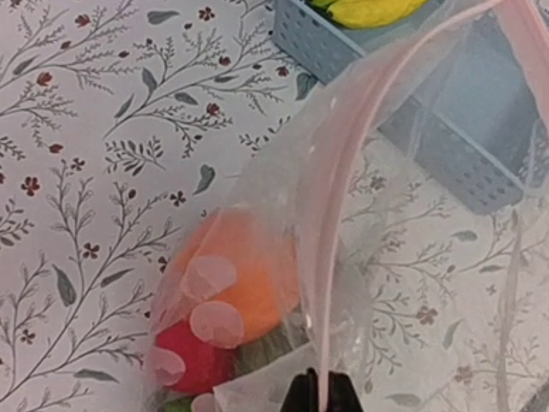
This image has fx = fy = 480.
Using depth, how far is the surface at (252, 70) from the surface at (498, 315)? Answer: 32.3cm.
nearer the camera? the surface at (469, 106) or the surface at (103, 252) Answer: The surface at (103, 252).
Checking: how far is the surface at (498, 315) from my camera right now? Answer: 40.3cm.
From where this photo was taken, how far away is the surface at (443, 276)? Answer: 41.5cm.
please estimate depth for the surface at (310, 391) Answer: 8.7cm.
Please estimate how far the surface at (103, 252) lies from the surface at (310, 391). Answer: 31.5cm.
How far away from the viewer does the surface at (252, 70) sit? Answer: 43.8cm.
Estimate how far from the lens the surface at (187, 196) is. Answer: 39.2cm.
